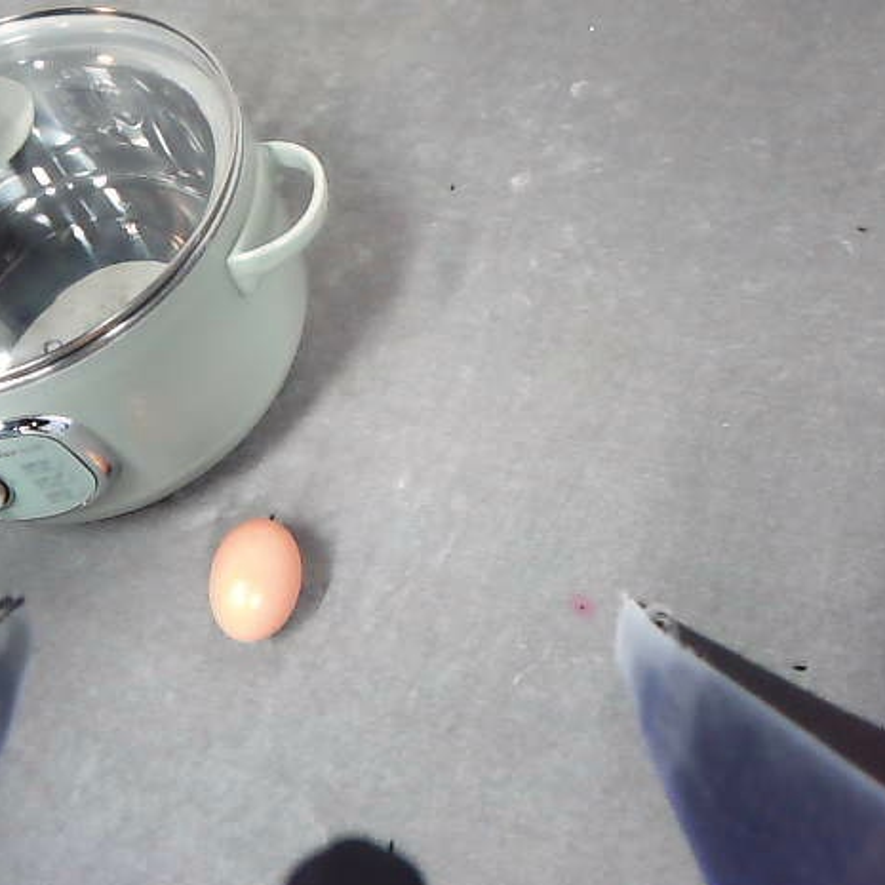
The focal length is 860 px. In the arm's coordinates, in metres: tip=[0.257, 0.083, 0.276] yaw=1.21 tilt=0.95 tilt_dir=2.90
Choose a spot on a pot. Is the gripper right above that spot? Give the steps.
Pot: pixel (198, 372)
Going straight down, the gripper lands at: (446, 859)
Offset right in the image ~ -0.092 m
Offset up in the image ~ 0.185 m
Image right, in the arm's axes = (cos(yaw), sin(yaw)) = (cos(1.21), sin(1.21)) = (0.353, 0.936)
Image up, in the arm's axes = (-sin(yaw), cos(yaw)) = (-0.936, 0.353)
Move = offset right * image right + offset up * image up = -0.092 * (0.353, 0.936) + 0.185 * (-0.936, 0.353) = (-0.206, -0.021) m
Goal = tip + move = (0.257, 0.083) + (-0.206, -0.021) = (0.051, 0.062) m
Distance to move = sqrt((-0.206)**2 + (-0.021)**2) = 0.207 m
Lined up (within 0.02 m)? 0.207 >= 0.02, so no
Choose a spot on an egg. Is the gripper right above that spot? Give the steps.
Egg: pixel (255, 581)
Going straight down, the gripper lands at: (446, 859)
Offset right in the image ~ -0.076 m
Offset up in the image ~ 0.109 m
Image right, in the arm's axes = (cos(yaw), sin(yaw)) = (cos(1.21), sin(1.21)) = (0.353, 0.936)
Image up, in the arm's axes = (-sin(yaw), cos(yaw)) = (-0.936, 0.353)
Move = offset right * image right + offset up * image up = -0.076 * (0.353, 0.936) + 0.109 * (-0.936, 0.353) = (-0.129, -0.033) m
Goal = tip + move = (0.257, 0.083) + (-0.129, -0.033) = (0.128, 0.050) m
Distance to move = sqrt((-0.129)**2 + (-0.033)**2) = 0.133 m
Lined up (within 0.02 m)? 0.133 >= 0.02, so no
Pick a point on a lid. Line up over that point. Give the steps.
Lid: pixel (84, 212)
Going straight down, the gripper lands at: (446, 859)
Offset right in the image ~ -0.178 m
Offset up in the image ~ 0.323 m
Image right, in the arm's axes = (cos(yaw), sin(yaw)) = (cos(1.21), sin(1.21)) = (0.353, 0.936)
Image up, in the arm's axes = (-sin(yaw), cos(yaw)) = (-0.936, 0.353)
Move = offset right * image right + offset up * image up = -0.178 * (0.353, 0.936) + 0.323 * (-0.936, 0.353) = (-0.365, -0.053) m
Goal = tip + move = (0.257, 0.083) + (-0.365, -0.053) = (-0.108, 0.030) m
Distance to move = sqrt((-0.365)**2 + (-0.053)**2) = 0.369 m
Lined up to begin with (within 0.02 m)? 0.369 >= 0.02, so no
